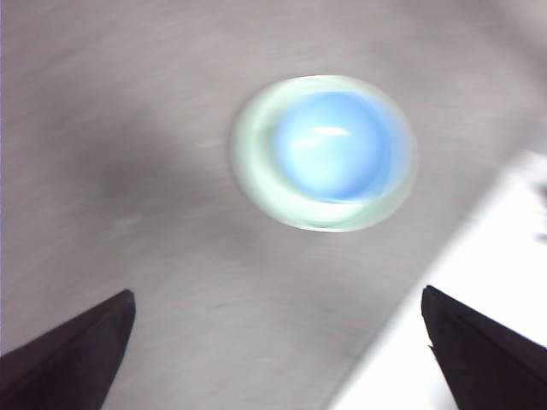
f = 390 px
### Is the pale strip near (x=461, y=290) less than 43 inches out from the lens?
Yes.

### What distance separates the pale strip near (x=461, y=290) from the blue bowl near (x=334, y=147)? No need to be exact.
Roughly 9 inches.

### Figure out whether the spot at (x=264, y=161) or the spot at (x=197, y=341) is nearer the camera.
The spot at (x=197, y=341).

### How far is the spot at (x=264, y=161) to the spot at (x=197, y=341)? No need to be exact.
Roughly 8 inches.

